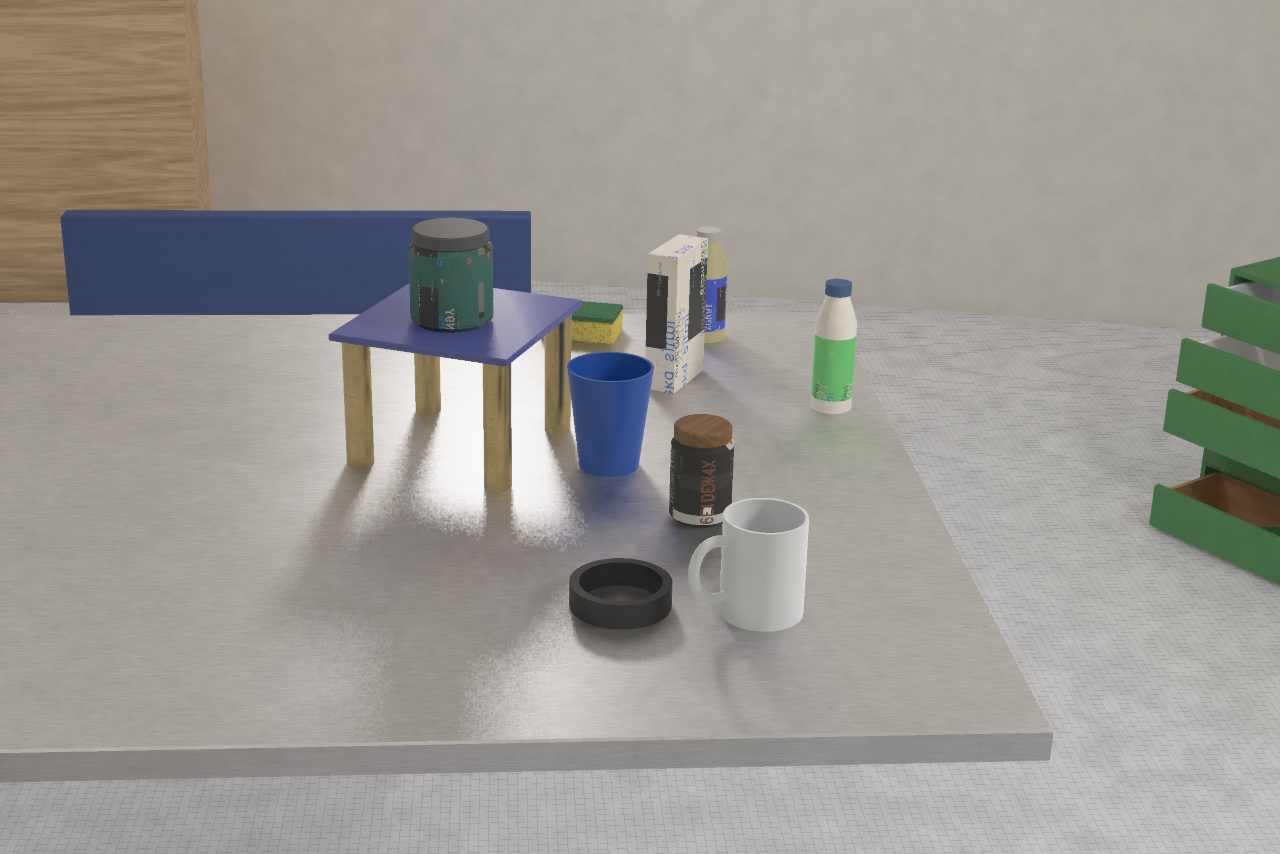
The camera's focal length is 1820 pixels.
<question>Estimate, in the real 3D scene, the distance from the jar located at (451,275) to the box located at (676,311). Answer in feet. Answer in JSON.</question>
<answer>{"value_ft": 1.1}</answer>
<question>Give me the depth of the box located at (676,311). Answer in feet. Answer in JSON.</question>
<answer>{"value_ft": 6.9}</answer>
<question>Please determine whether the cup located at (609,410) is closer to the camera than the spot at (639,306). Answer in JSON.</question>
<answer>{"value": true}</answer>
